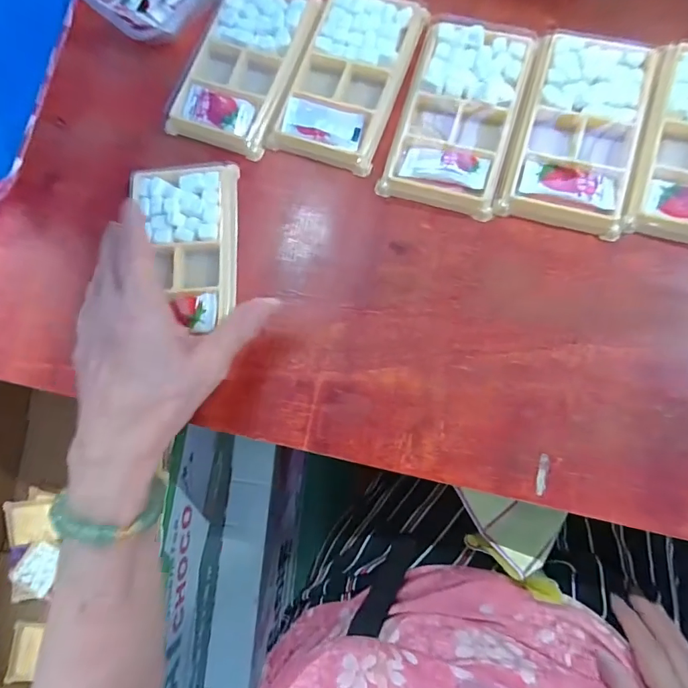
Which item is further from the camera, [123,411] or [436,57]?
[436,57]

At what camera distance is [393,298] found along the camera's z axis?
0.299m

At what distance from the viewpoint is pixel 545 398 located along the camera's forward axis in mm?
278

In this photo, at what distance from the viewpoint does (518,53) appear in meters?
0.307

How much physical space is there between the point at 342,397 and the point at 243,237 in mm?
135

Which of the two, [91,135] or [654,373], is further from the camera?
[91,135]

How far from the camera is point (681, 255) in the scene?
0.281m

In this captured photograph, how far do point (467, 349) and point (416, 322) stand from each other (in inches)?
1.47

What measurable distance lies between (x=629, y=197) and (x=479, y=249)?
9.9cm

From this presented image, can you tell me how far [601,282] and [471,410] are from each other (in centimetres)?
11.9

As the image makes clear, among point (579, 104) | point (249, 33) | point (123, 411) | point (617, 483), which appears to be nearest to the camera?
point (123, 411)

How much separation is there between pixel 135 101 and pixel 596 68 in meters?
0.344

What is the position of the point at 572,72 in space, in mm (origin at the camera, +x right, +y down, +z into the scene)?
(156, -185, 300)

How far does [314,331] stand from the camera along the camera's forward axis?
0.982 ft

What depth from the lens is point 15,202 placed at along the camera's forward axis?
0.341 meters

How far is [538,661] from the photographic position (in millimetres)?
317

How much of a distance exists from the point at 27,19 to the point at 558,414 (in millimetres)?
480

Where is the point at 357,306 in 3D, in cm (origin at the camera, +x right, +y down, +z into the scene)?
(0.9, -2.5, 30.1)

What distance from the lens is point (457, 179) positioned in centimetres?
29.6

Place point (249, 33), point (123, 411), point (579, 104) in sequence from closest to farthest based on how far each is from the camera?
point (123, 411), point (579, 104), point (249, 33)

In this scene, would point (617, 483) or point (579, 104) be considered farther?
point (579, 104)

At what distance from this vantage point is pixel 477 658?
11.74 inches

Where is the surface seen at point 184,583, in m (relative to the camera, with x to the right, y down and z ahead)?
(-0.184, 0.277, 0.509)
